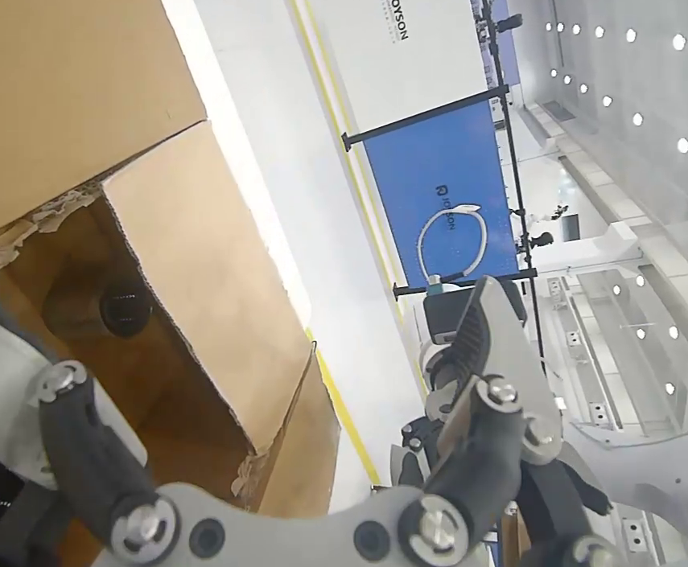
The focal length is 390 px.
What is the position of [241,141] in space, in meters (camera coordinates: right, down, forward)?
(-0.160, -0.224, 0.586)

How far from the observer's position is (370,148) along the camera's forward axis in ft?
9.709

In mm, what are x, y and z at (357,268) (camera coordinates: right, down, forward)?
(96, -112, 2851)

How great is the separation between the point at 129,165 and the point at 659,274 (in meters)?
6.976

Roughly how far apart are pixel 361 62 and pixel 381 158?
69.9 centimetres

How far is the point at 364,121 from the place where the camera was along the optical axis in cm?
282.7

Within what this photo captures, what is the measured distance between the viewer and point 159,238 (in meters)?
0.205

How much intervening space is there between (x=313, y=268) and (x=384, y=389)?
129.5 centimetres

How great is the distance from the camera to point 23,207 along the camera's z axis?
129mm

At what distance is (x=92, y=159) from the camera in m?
0.159

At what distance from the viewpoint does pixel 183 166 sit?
22.5 cm

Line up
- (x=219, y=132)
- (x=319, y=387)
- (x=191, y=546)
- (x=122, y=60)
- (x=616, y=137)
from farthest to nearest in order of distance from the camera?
(x=616, y=137), (x=219, y=132), (x=319, y=387), (x=122, y=60), (x=191, y=546)

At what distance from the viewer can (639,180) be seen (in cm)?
613.8

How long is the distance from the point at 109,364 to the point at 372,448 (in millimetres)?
2663

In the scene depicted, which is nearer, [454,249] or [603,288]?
[454,249]

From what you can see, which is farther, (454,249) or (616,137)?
(616,137)

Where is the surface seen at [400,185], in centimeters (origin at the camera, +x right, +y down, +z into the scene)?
(43.8, -76.8, 306.9)

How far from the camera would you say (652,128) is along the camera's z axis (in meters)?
5.720

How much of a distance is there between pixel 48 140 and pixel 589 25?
25.886ft

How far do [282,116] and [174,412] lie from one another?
2029mm

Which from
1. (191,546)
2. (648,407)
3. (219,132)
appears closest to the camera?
(191,546)

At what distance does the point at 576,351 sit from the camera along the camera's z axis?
6.101 meters
